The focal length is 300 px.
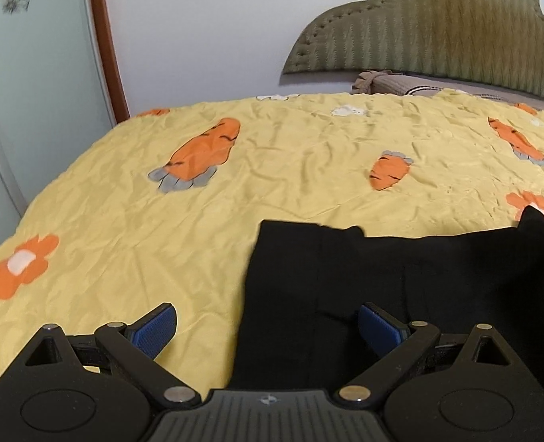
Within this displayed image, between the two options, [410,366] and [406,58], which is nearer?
[410,366]

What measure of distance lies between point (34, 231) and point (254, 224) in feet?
0.894

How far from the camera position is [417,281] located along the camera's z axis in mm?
173

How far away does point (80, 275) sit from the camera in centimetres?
22.0

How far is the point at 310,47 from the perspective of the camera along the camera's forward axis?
3.525 feet

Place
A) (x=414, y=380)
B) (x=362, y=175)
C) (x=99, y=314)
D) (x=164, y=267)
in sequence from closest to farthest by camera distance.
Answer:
(x=414, y=380) → (x=99, y=314) → (x=164, y=267) → (x=362, y=175)

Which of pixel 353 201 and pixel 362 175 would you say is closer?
pixel 353 201

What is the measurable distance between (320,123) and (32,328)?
0.471 metres

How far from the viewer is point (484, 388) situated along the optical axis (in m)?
0.050

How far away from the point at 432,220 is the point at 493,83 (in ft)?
4.952

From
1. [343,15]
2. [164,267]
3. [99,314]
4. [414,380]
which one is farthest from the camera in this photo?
[343,15]

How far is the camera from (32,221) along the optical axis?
0.293 m

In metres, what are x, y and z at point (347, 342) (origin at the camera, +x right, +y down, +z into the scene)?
(0.039, 0.062, 0.141)

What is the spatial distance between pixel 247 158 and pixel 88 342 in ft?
1.035

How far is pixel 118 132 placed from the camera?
0.560 meters

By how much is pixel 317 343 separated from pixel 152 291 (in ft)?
0.423

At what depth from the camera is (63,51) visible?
76.6cm

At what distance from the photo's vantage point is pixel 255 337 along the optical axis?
0.154 m

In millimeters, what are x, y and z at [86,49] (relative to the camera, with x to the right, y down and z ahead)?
(-765, -726, 911)

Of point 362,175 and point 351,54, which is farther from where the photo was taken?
point 351,54

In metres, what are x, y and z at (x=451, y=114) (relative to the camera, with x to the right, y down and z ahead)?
(0.379, -0.230, 0.522)

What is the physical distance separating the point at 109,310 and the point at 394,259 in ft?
0.680

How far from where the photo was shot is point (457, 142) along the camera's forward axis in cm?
39.7
